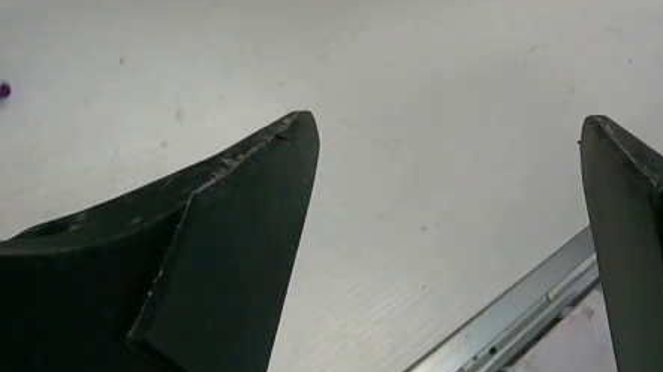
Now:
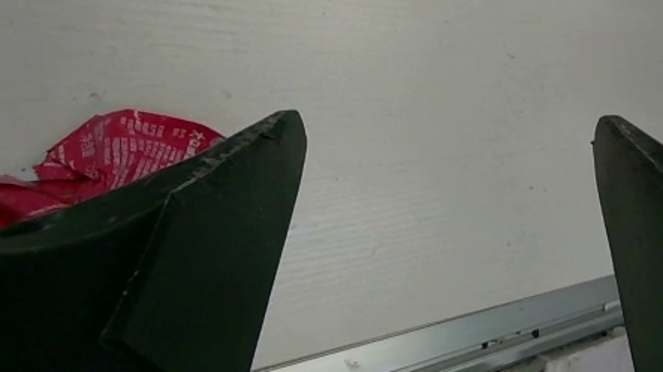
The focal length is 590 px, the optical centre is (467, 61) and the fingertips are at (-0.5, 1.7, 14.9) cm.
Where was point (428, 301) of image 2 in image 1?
[373, 371]
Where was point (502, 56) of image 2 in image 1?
[346, 130]
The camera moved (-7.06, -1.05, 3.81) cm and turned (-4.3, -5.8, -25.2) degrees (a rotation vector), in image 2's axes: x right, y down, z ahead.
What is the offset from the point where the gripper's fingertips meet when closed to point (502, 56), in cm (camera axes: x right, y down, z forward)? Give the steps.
Match in image 1: (346, 130)
Lens distortion: small
Without the rotation = (346, 130) rotated by (4.3, 5.8, 25.2) degrees = (398, 42)
Disparity in x = 398 - 502 = -104 px
Pixels from centre = 398 - 467 = -69 px
Depth = (focal length · move right - pixels from centre · move ahead) / disparity = (590 · (-7.06) - (-69) · 3.81) / (-104) = (-4165.4 - (-262.89)) / (-104) = -3902.51 / (-104) = 37.5 cm
Right of the camera = (x - centre x) · depth / focal length = (502 - 467) · 37.5 / 590 = 2.2 cm
Down from the camera = (y - centre y) · depth / focal length = (56 - 61) · 37.5 / 590 = -0.3 cm
From the fingertips = (right, down, depth) - fingertips = (2.2, -0.3, 37.5) - (-0.5, 1.7, 14.9) = (2.7, -2.0, 22.6) cm
Is that point where the fingertips would close? no
